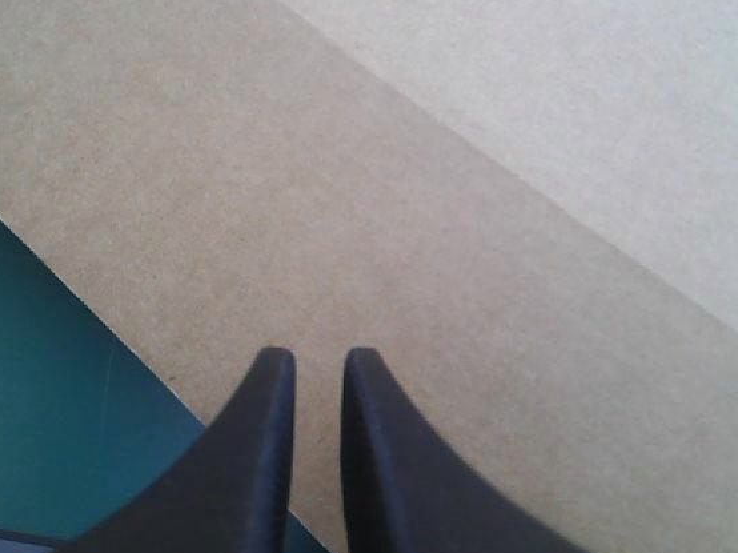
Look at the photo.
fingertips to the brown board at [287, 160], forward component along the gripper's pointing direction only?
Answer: Something like 5.2 cm.
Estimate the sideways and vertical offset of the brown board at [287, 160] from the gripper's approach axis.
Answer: You'd move 0.7 cm to the left and 3.1 cm up.
